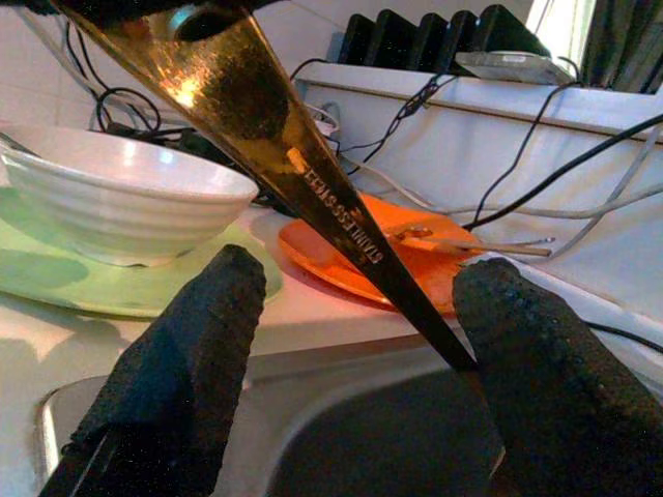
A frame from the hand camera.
Answer this for the image: pixel (243, 148) closer to the camera than pixel (473, 49)? -> yes
farther from camera: pixel (197, 300) than pixel (624, 345)? -> no
Pixel (204, 371) to pixel (197, 300), how far? -> 0.6 inches
How far apart, point to point, are pixel (406, 34) and pixel (473, 49)? -> 7.4 inches
